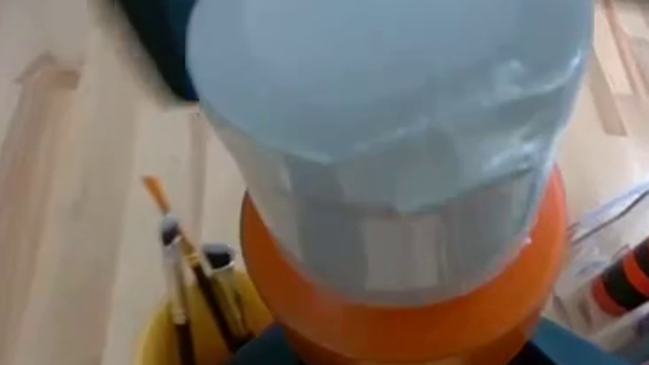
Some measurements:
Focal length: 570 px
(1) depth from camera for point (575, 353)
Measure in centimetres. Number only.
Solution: 7.7
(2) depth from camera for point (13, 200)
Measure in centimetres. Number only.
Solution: 35.3
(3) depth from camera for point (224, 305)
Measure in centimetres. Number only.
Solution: 23.5
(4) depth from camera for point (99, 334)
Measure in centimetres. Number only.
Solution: 31.7
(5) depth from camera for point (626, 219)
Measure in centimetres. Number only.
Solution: 43.3
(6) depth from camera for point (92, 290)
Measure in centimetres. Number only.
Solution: 32.9
